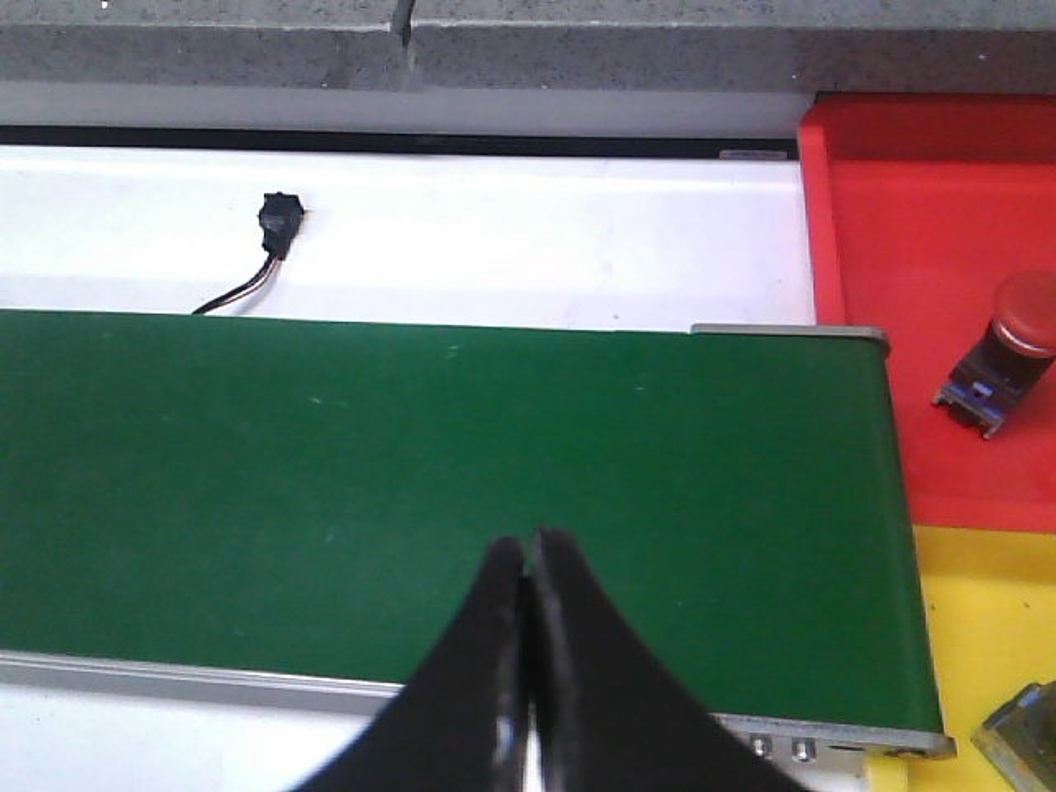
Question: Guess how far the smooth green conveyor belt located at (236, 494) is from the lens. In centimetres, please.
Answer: 31.5 centimetres

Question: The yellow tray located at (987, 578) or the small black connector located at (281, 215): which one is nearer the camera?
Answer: The yellow tray

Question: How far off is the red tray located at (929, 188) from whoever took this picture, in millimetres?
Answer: 449 millimetres

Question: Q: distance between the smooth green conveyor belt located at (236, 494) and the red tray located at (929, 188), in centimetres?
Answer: 38.9 centimetres

